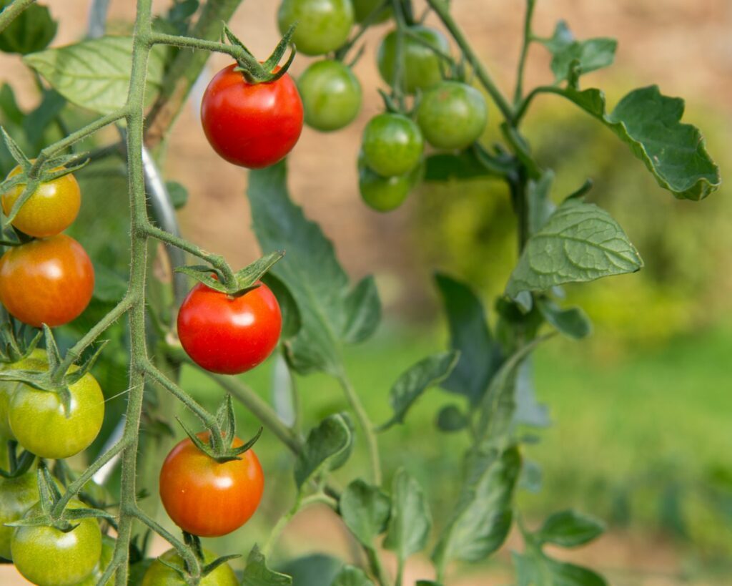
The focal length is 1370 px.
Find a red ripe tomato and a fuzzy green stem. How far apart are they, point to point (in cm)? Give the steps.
Red ripe tomato: pixel (229, 328), depth ≈ 38.1 cm
Fuzzy green stem: pixel (364, 428), depth ≈ 52.8 cm
Difference in the image plane ≈ 5.7 cm
Depth difference = 52.8 - 38.1 = 14.7 cm
Total distance = √(difference in the image plane² + depth difference²) = √(5.7² + 14.7²) = 15.8 cm
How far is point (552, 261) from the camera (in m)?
0.434
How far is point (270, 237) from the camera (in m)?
0.535
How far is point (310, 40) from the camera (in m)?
0.511
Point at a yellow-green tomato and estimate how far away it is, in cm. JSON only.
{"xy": [54, 420], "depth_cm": 36.6}
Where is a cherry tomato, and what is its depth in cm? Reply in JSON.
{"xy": [210, 489], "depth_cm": 39.1}
